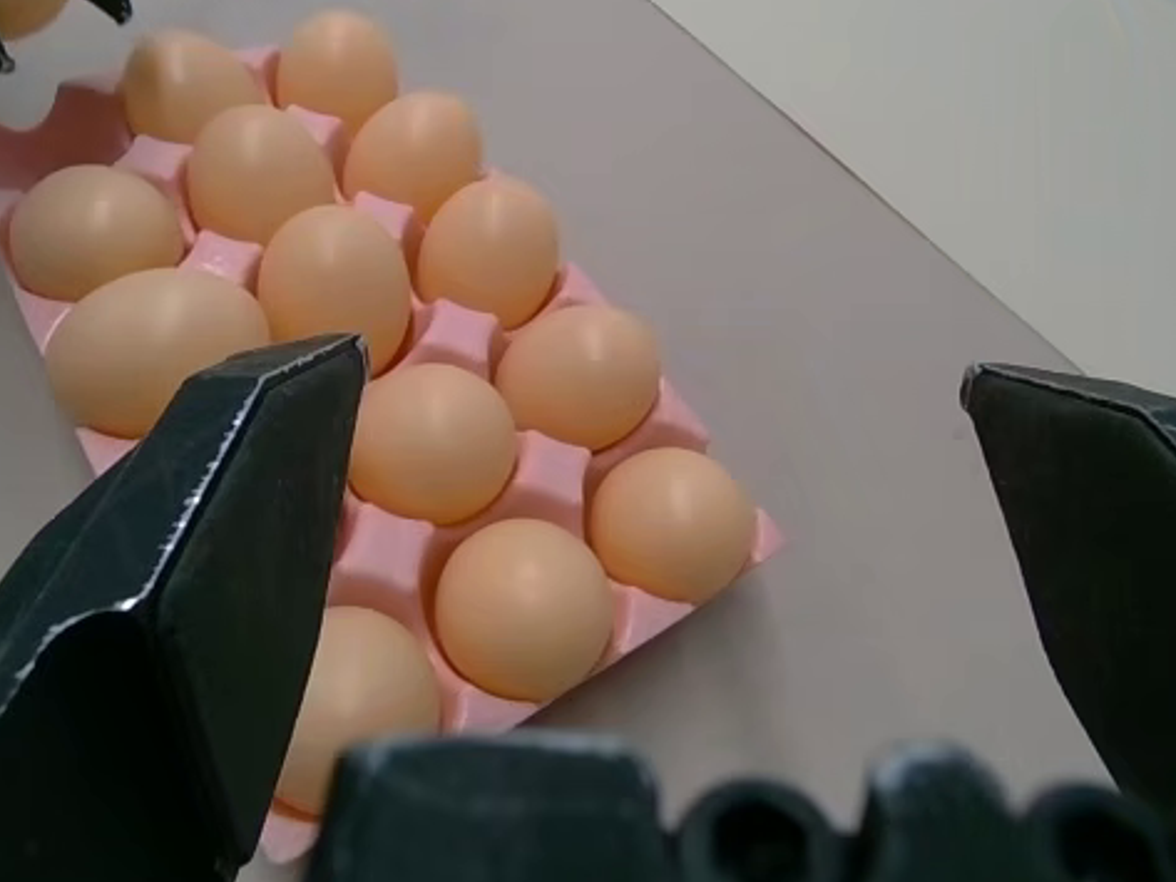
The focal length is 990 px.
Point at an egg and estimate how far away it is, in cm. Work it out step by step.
Pixel: (123, 351)
Endpoints: (63, 404), (226, 281)
Span in the image = sqrt((226 - 63)^2 + (404 - 281)^2) = 204 px
Actual span: about 4.4 cm
Depth = focal length * actual span / span in the image = 990 * 4.4 / 204 = 21.4 cm
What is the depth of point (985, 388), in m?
0.099
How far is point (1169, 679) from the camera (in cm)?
7.0
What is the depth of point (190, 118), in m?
0.290
